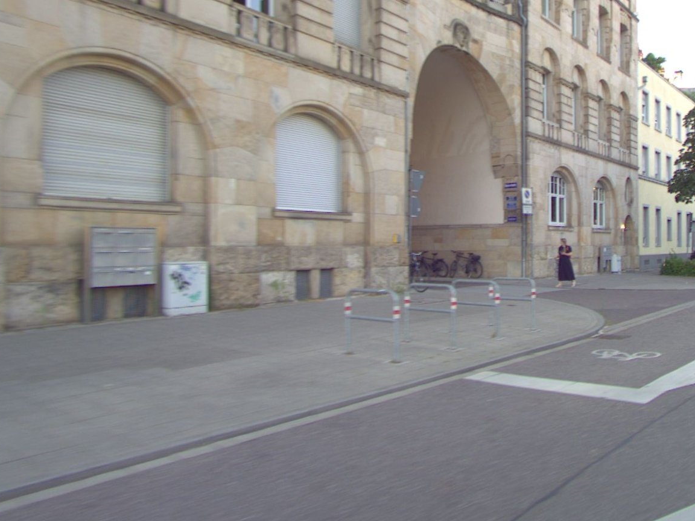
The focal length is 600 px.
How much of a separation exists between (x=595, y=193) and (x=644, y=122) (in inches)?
321

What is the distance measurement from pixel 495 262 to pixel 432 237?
3238 millimetres

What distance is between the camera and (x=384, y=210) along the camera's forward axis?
53.4 feet

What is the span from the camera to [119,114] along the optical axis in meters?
11.7

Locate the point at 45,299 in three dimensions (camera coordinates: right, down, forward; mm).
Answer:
(-4859, 596, 10573)

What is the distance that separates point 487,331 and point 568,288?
1001cm

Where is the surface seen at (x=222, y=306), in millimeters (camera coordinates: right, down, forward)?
(-2483, 893, 12669)

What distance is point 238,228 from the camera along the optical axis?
512 inches

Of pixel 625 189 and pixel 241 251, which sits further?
pixel 625 189

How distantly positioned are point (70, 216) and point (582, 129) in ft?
72.0

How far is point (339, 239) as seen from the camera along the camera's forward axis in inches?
604

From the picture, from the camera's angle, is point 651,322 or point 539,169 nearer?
point 651,322

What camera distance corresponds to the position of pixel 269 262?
13.7 meters

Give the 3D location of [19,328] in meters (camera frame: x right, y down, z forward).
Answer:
(-5.13, 1.02, 10.34)

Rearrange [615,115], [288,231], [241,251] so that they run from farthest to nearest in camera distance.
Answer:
[615,115], [288,231], [241,251]

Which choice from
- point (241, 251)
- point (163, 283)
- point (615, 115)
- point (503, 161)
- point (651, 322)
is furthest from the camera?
point (615, 115)

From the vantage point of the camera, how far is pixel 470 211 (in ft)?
78.6

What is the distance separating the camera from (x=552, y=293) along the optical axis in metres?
16.4

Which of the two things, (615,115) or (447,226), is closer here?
(447,226)

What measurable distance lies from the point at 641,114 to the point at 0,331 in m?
32.2

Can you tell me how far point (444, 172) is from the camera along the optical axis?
2479cm

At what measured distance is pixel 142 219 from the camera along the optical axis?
11.7 m

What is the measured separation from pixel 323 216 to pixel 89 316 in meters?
5.82
